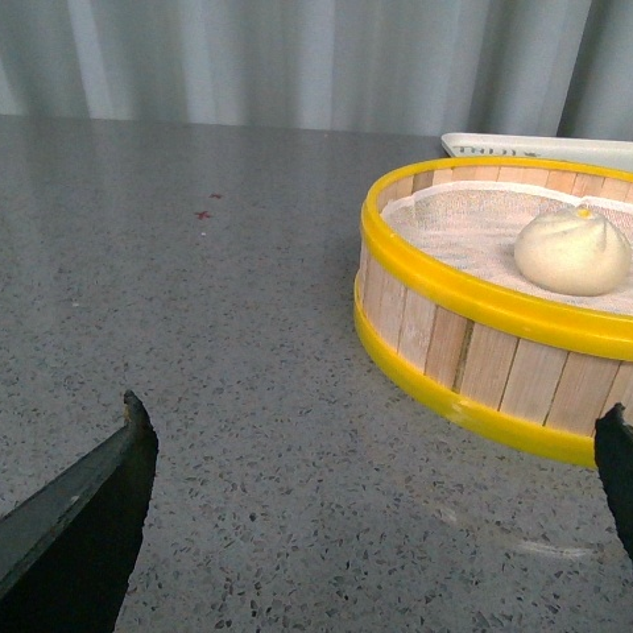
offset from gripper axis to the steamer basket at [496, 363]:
right: 59 millimeters and down: 46 millimeters
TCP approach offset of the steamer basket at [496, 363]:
92 millimeters
